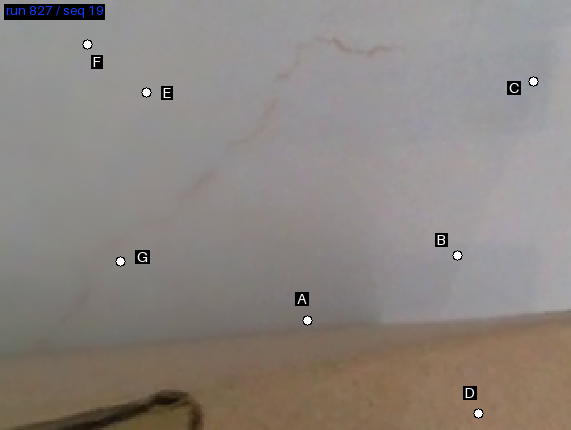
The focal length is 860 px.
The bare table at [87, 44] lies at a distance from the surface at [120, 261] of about 66 mm.
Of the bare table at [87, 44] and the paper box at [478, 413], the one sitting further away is the bare table.
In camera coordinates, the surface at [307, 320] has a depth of 337 mm.
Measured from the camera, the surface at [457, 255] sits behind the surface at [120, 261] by 164 mm.
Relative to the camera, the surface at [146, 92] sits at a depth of 277 mm.
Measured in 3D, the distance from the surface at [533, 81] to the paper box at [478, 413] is 430 mm.
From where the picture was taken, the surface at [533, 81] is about 507 mm away.
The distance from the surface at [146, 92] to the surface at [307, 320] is 113 mm.
